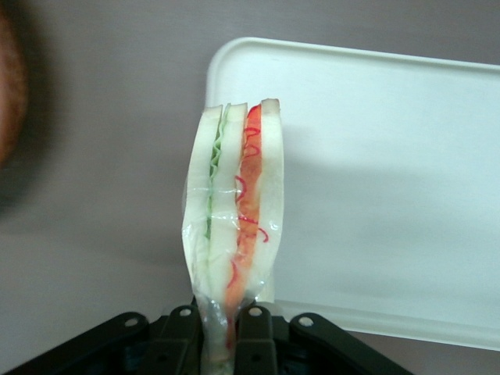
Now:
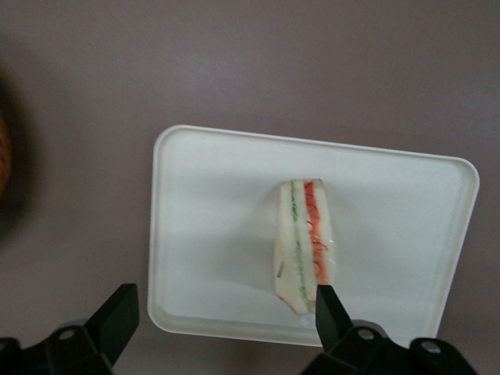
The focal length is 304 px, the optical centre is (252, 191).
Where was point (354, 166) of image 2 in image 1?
[482, 99]
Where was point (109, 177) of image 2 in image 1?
[149, 115]
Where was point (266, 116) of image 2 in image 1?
[362, 26]
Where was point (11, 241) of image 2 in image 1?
[31, 195]
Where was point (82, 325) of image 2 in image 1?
on the gripper
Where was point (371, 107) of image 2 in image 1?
out of view
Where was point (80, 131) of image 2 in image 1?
[111, 52]
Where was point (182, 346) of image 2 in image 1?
hidden
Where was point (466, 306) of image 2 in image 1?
out of view
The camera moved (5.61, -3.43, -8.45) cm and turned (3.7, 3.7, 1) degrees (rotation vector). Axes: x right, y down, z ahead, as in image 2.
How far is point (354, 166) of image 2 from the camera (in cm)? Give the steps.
Same point in image 1: (482, 99)
Lens distortion: small
With the camera's turn undone = (482, 99) rotated by (-3.7, -3.7, -1) degrees = (448, 120)
Shift in x = 448 − 354 = 94 px
Pixels from centre = 448 − 252 = 196 px
Depth = (focal length × move right − pixels from centre × move ahead) ÷ shift = (304 × 5.61 − 196 × (-8.45)) ÷ 94 = (1705.44 − (-1656.2)) ÷ 94 = 3361.64 ÷ 94 = 35.8 cm
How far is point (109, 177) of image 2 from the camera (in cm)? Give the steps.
Same point in image 1: (149, 115)
Lens distortion: small
With the camera's turn undone = (149, 115) rotated by (-3.7, -3.7, -1) degrees = (127, 136)
Shift in y = 136 − 177 = -41 px
Pixels from centre = 136 − 191 = -55 px
Depth = (focal length × move down − pixels from centre × move ahead) ÷ shift = (304 × (-3.43) − (-55) × (-8.45)) ÷ (-41) = (-1042.72 − 464.75) ÷ (-41) = -1507.47 ÷ (-41) = 36.8 cm
